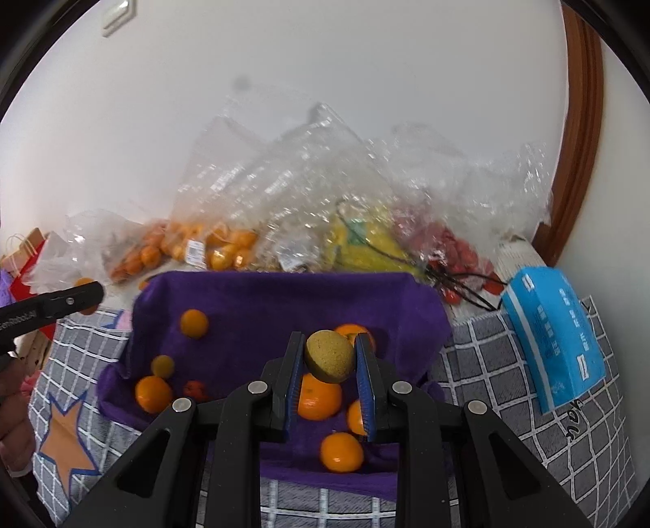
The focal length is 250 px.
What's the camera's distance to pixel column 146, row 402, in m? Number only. 0.173
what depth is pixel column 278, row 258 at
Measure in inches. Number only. 12.2
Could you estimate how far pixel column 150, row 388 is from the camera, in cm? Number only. 18.1
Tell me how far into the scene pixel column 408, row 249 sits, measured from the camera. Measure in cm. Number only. 28.4
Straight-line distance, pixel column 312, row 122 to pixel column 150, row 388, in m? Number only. 0.377
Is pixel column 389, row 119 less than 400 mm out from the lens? yes
